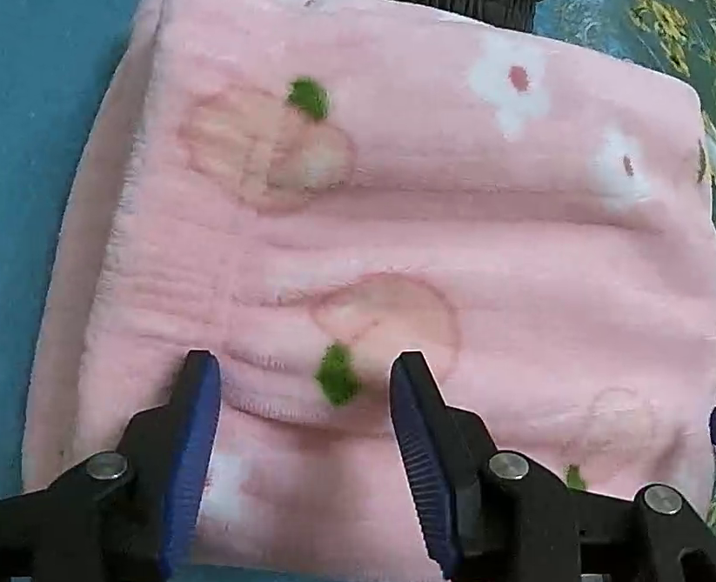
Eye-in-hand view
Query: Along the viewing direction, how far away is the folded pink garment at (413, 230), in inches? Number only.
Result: 5.9
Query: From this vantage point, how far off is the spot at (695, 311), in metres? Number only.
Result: 0.179
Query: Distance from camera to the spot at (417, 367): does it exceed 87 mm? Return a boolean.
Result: True
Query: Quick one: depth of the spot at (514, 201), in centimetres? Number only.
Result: 15.7
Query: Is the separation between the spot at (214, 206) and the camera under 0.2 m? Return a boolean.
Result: True
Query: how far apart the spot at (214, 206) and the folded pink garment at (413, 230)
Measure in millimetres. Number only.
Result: 56
